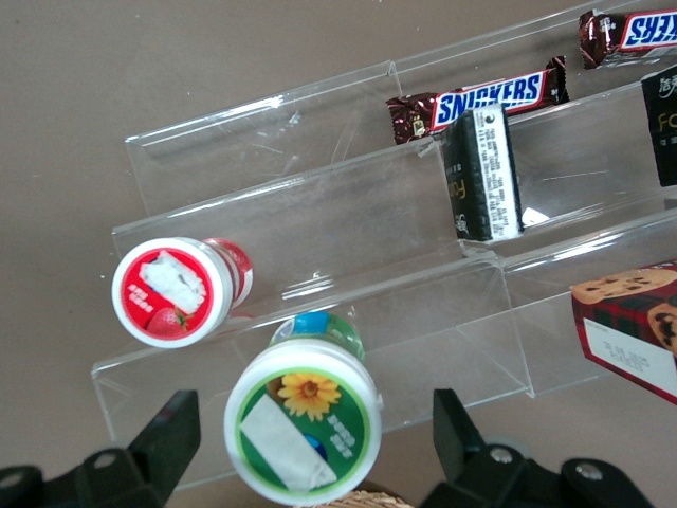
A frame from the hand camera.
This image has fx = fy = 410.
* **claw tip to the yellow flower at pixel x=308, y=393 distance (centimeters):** 1.9
